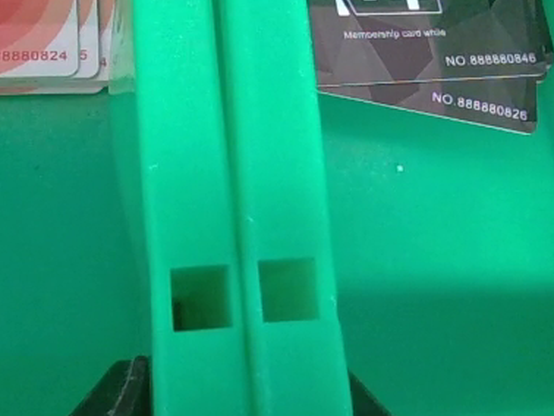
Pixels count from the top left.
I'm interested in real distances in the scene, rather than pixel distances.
- Can you measure the spot at pixel (282,12) to the spot at pixel (468,262)? Use a full sentence.
- A string stretched from the spot at pixel (282,12) to the spot at pixel (468,262) would measure 10.8 centimetres.
- Distance of the spot at pixel (368,197) from the lens? Use a full sentence.
- The estimated depth of the spot at pixel (368,197) from the camera is 16.3 centimetres.
- Give me the direct distance from the spot at pixel (368,197) to the spot at pixel (543,235). Use a full sentence.
- A string stretched from the spot at pixel (368,197) to the spot at pixel (543,235) would measure 5.5 centimetres.
